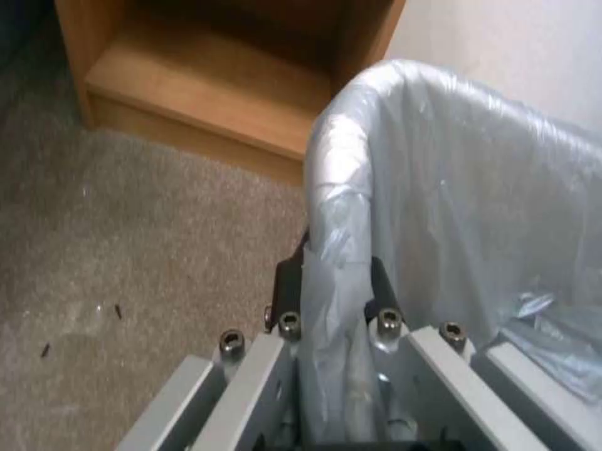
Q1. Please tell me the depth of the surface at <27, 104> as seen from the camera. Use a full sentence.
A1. Measured from the camera, the surface at <27, 104> is 44.6 centimetres away.

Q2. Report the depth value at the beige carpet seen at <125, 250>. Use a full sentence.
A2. The beige carpet seen at <125, 250> lies at roughly 40.8 centimetres from the camera.

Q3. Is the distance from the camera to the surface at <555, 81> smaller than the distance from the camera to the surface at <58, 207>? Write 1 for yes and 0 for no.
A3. 0

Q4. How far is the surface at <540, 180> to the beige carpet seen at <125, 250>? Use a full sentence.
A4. The Euclidean distance from the surface at <540, 180> to the beige carpet seen at <125, 250> measures 44.4 centimetres.

